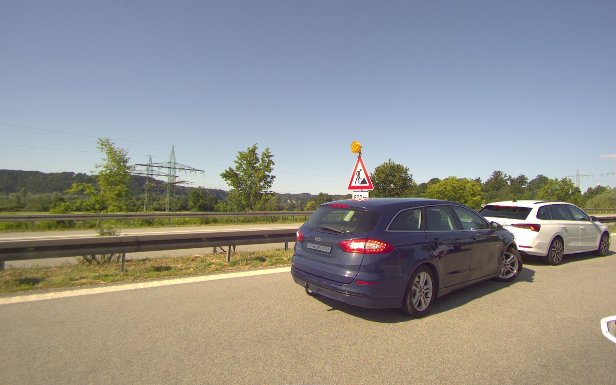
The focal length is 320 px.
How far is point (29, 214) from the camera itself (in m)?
15.1

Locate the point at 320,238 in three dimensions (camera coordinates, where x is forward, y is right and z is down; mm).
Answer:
(4070, 131, 537)

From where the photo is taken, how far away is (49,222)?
17.6 meters

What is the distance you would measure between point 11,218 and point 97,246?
14.0 meters

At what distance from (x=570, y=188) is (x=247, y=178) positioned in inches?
2543

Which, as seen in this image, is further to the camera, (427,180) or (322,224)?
(427,180)

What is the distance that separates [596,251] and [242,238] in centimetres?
954

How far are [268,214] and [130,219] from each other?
923 cm

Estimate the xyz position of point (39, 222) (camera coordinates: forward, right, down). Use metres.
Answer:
(17.35, -14.88, 1.47)

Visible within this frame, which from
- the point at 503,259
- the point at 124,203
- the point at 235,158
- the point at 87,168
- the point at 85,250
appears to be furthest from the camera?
the point at 235,158

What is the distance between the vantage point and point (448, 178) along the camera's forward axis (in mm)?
44969

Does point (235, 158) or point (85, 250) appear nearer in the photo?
point (85, 250)

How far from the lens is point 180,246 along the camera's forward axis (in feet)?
19.9

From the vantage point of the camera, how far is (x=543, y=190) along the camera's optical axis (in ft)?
203

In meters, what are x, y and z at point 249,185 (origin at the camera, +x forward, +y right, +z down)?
(26.88, -5.21, -0.73)

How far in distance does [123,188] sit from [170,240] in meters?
17.0

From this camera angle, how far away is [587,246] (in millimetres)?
8319

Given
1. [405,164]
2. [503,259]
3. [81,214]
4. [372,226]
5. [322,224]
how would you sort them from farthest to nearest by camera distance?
[405,164] > [81,214] > [503,259] > [322,224] > [372,226]

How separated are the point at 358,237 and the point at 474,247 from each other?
93.6 inches

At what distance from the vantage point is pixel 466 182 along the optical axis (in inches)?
1700

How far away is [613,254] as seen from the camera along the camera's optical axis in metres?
8.37

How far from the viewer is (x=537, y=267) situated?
6864 millimetres

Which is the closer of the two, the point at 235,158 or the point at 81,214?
the point at 81,214
